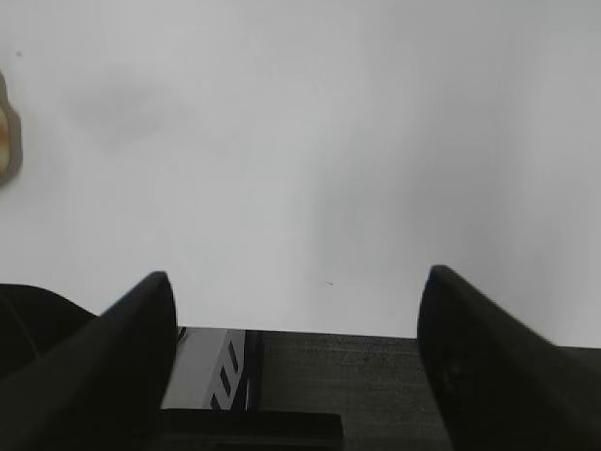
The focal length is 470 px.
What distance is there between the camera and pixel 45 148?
280mm

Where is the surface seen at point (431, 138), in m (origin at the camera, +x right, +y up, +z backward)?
(0.074, 0.049, -0.268)

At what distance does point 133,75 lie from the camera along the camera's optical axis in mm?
264

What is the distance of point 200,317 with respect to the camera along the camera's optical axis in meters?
0.308

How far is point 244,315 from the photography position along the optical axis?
1.008ft

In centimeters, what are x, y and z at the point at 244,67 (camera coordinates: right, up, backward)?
(-3.1, 8.7, -26.0)

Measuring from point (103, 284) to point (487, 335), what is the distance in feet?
0.895

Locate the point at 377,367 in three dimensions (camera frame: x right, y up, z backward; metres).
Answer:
(0.156, -0.285, -0.967)

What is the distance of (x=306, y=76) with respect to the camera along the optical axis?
0.854 feet

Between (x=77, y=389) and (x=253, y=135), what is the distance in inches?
8.41

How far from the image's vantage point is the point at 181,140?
275 mm

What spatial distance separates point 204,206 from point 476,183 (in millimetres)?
161

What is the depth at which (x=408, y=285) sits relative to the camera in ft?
0.971

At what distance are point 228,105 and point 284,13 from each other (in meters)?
0.058

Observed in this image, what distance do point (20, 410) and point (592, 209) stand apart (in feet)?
0.975

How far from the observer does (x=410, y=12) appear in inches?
9.74

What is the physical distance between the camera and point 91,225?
0.295m

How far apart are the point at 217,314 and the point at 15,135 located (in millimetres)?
160
